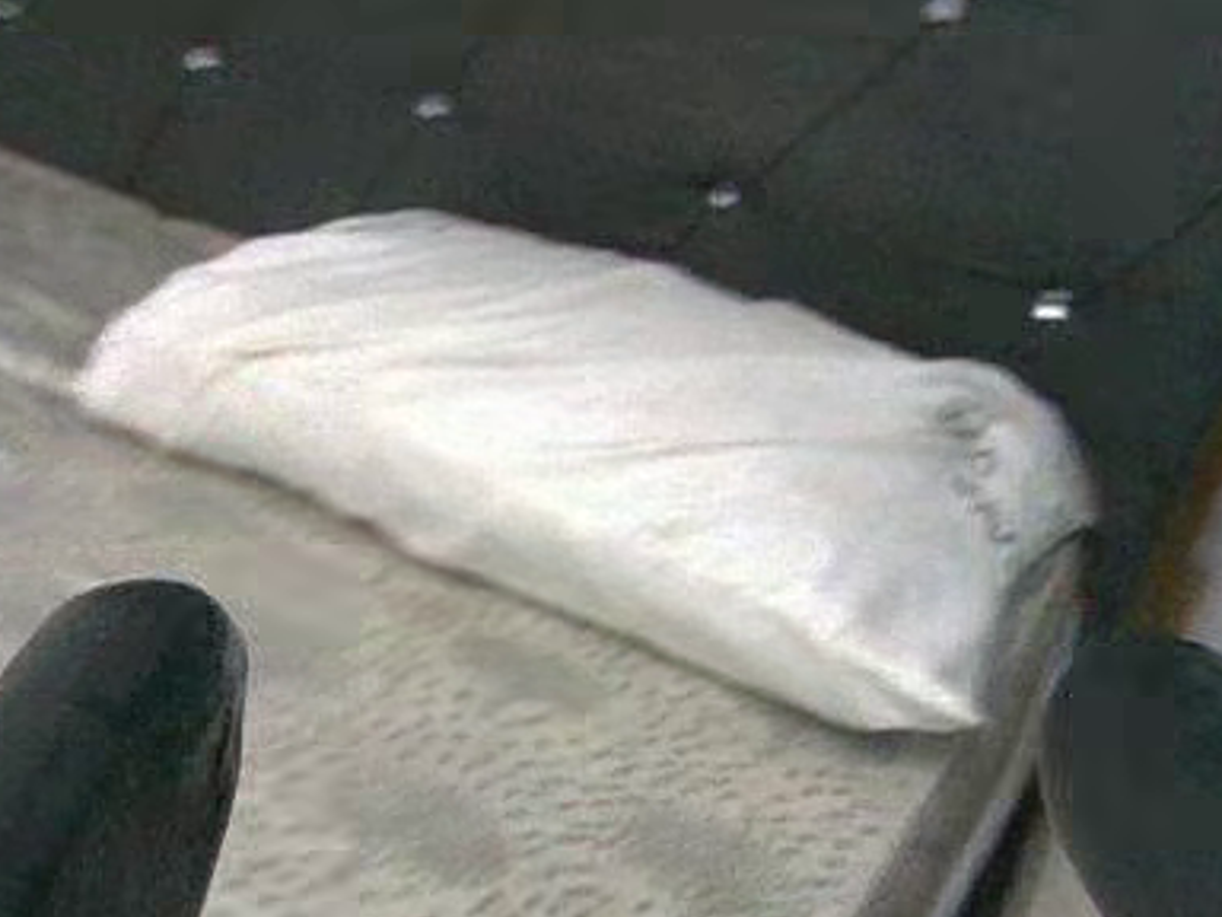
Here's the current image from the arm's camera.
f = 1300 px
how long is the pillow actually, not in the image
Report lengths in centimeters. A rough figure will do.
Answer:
61 centimetres
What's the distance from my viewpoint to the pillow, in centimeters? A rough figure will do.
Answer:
79 centimetres
